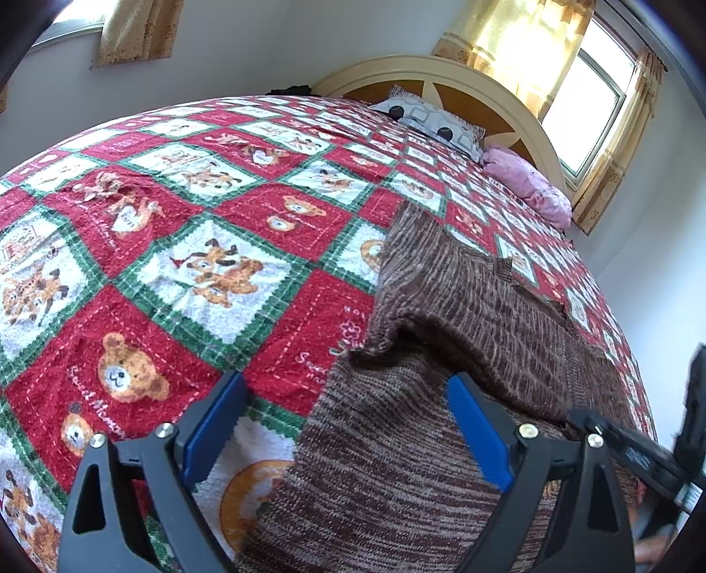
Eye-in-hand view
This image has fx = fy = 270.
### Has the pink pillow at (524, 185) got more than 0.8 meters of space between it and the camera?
Yes.

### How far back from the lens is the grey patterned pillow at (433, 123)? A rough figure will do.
1.09 meters.

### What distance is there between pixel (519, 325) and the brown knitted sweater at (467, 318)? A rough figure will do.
0.08 meters.

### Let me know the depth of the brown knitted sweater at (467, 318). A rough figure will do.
0.18 meters.

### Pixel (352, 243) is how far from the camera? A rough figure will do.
0.21 meters.

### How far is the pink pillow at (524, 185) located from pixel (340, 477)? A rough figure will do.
1.44 meters.

